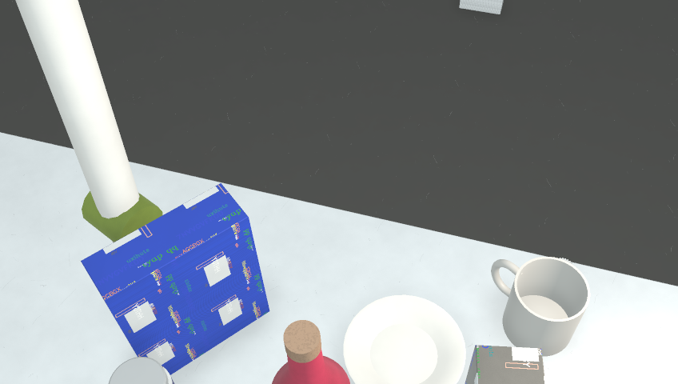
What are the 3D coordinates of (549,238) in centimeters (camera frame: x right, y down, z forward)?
(55.0, 12.2, 187.2)

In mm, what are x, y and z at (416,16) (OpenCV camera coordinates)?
(264, -595, 2434)

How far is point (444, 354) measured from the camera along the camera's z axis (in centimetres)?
87.7

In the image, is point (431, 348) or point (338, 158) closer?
point (431, 348)

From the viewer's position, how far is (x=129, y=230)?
78.5cm

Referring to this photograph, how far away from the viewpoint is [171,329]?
2.671ft

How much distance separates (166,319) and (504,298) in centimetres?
42.8

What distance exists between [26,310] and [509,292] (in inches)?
24.71

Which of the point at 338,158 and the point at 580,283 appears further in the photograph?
the point at 338,158

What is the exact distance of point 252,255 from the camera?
81.7cm

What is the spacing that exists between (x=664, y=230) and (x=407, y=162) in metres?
0.701

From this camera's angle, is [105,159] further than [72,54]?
Yes

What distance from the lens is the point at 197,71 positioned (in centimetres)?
230.1

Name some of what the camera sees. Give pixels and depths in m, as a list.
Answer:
- box (183, 279): 0.765 m
- plate (404, 343): 0.893 m

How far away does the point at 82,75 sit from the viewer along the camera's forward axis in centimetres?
63.7

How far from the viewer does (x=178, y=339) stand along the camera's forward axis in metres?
0.838

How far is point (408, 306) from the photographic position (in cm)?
91.3

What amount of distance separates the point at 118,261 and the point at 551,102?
1711 millimetres
